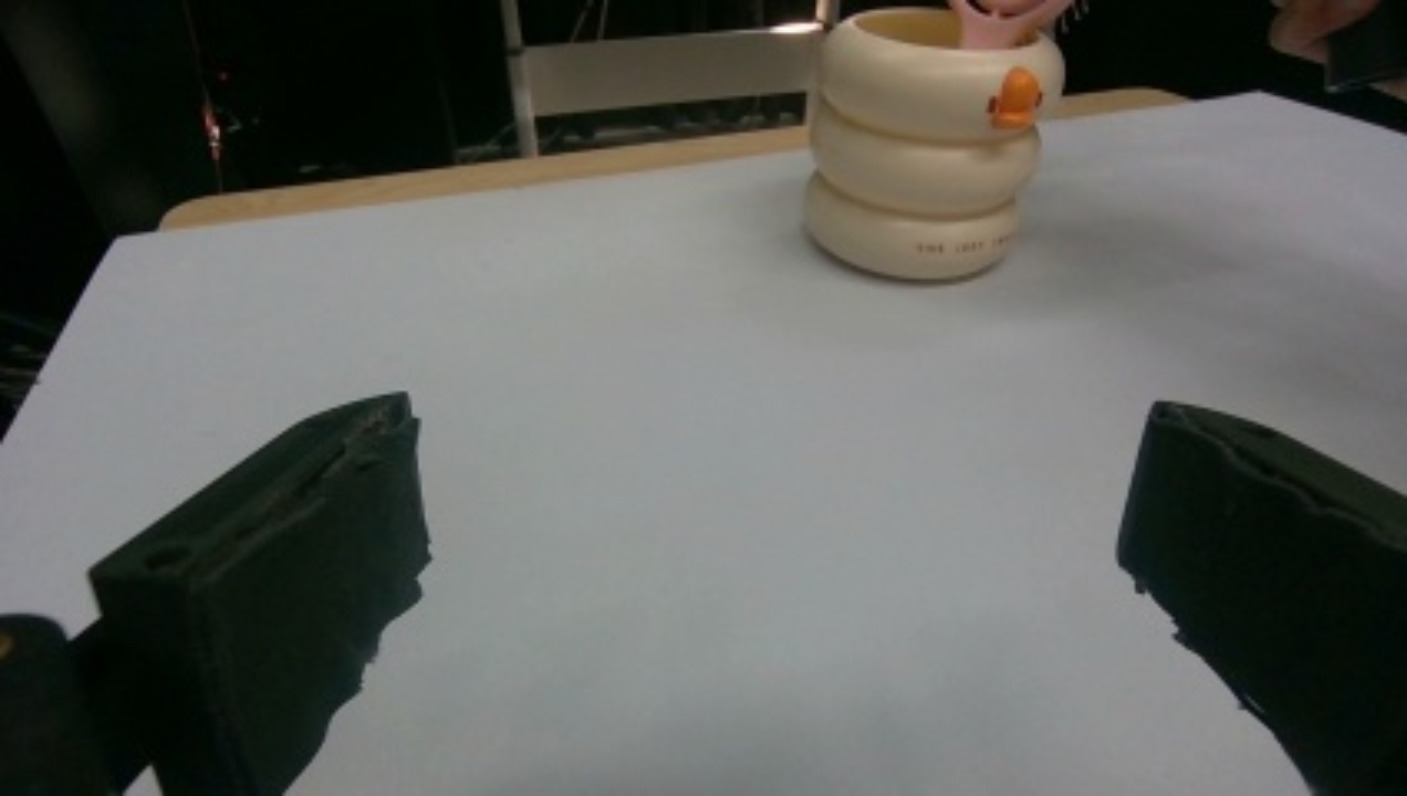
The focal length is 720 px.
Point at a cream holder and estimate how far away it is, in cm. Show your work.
Pixel: (924, 140)
Opposite edges: (814, 117), (1032, 172)
Size in the image = √((1032 - 814)² + (172 - 117)²) = 225 px
Actual size ≈ 9.7 cm
Distance = focal length × actual size / size in the image = 720 × 9.7 / 225 = 31.0 cm
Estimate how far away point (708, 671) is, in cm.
18.1
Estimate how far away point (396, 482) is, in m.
0.082
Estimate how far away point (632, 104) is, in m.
1.712
